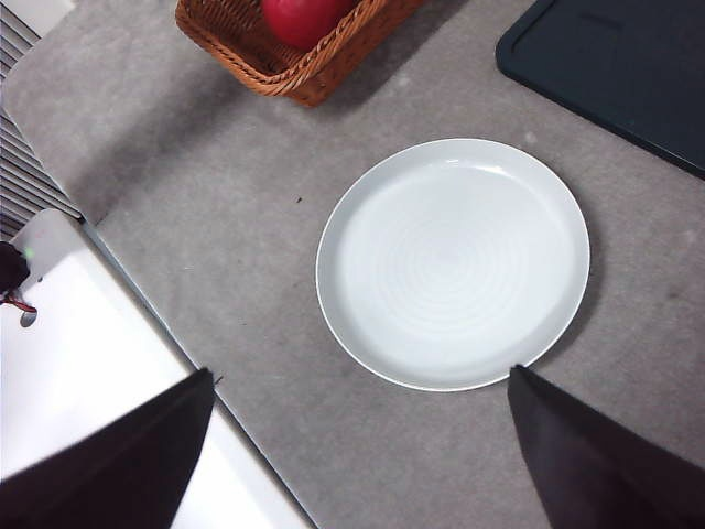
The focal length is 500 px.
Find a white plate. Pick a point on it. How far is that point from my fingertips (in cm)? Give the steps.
Where the fingertips would meet: at (365, 382), depth ~ 12.3 cm
White plate: at (454, 262), depth ~ 35.0 cm
Ahead = object depth - fingertip depth = 35.0 - 12.3 = 22.7 cm
Right of the fingertips ~ 6.5 cm
Down from the fingertips ~ -3.0 cm
Straight-line distance = sqrt(ahead**2 + right**2 + down**2) = sqrt(22.7**2 + 6.5**2 + (-3.0)**2) = 23.8 cm
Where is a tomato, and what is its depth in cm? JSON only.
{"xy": [300, 18], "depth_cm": 41.8}
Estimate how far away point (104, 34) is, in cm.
61.2
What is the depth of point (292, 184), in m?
0.429
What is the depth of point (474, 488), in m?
0.298
